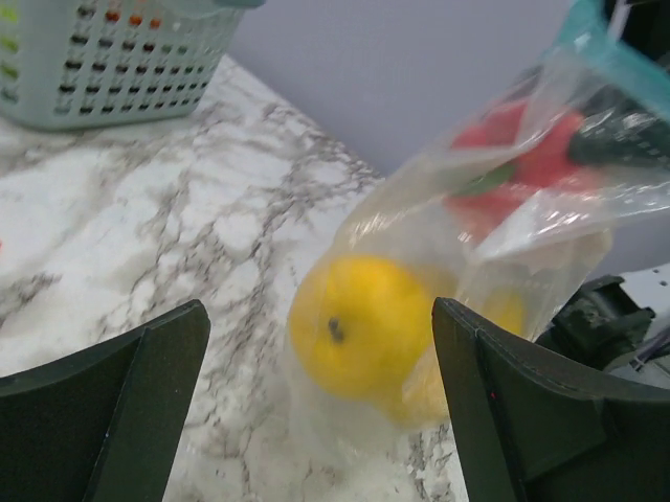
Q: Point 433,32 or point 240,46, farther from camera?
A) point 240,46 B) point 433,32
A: A)
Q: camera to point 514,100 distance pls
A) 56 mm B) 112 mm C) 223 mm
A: C)
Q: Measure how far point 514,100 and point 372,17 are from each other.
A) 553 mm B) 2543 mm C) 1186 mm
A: A)
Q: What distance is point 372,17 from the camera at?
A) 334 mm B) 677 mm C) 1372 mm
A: B)
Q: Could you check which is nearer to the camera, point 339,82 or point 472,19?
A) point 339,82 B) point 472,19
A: B)
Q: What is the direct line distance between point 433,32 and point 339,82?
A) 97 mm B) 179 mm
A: B)
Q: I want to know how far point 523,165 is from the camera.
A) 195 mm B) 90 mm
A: A)
